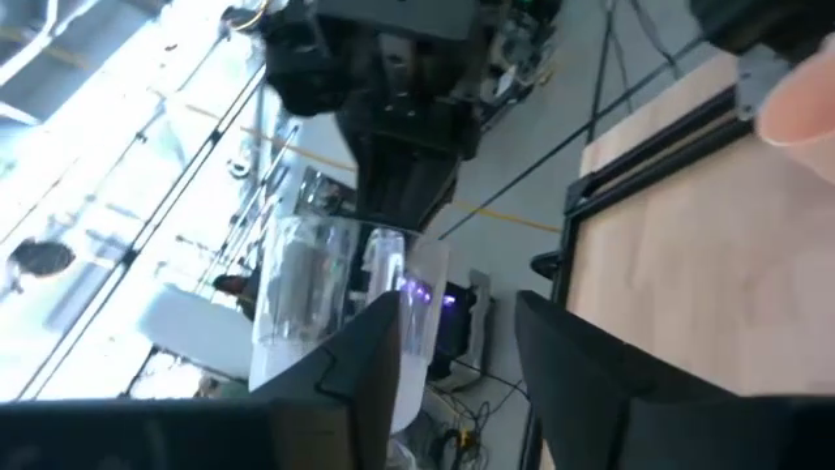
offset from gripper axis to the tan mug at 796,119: 12.1 inches to the right, 1.2 inches up.
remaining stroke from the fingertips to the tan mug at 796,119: 10.6 inches.
